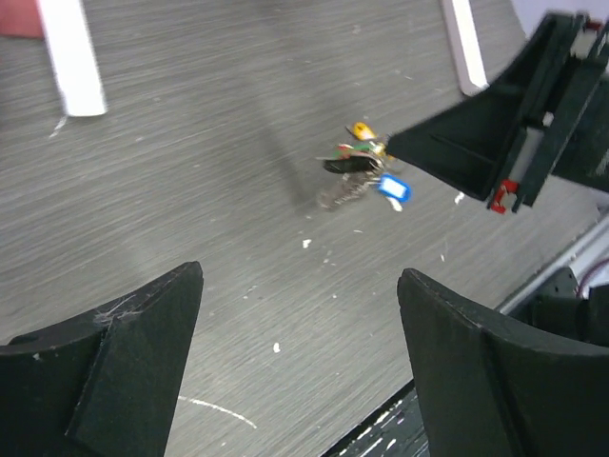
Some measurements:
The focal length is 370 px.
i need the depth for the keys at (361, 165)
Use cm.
Approx. 27.7 cm.

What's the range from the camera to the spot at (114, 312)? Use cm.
Approx. 9.2 cm.

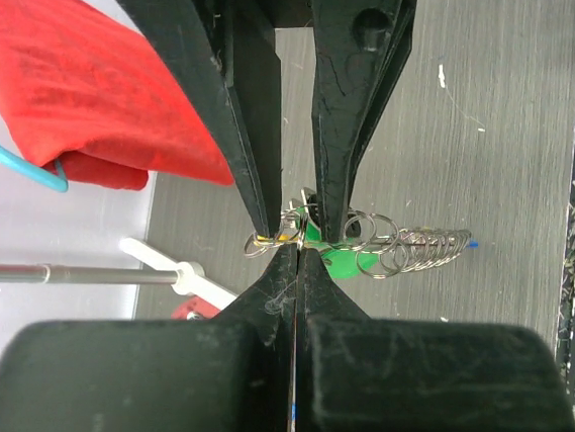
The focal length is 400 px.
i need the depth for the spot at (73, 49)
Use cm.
Approx. 42.5 cm.

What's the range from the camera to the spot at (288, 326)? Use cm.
Approx. 7.8 cm.

